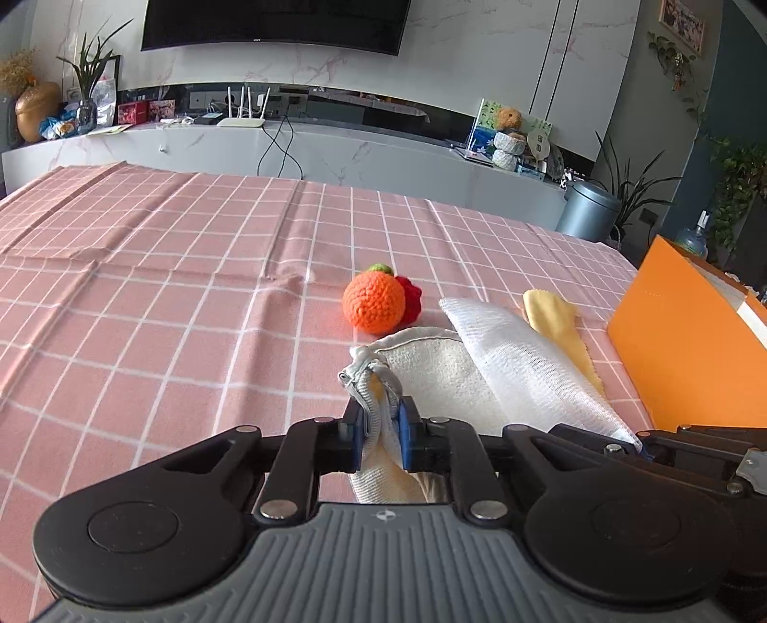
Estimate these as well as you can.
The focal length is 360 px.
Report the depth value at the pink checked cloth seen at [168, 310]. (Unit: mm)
The depth is 221 mm.
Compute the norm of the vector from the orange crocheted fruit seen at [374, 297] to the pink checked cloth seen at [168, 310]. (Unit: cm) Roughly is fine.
I'd say 15 cm.
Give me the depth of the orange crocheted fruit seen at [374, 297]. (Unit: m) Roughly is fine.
Roughly 0.23 m.
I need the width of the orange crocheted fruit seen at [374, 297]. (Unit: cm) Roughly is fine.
Probably around 4 cm.
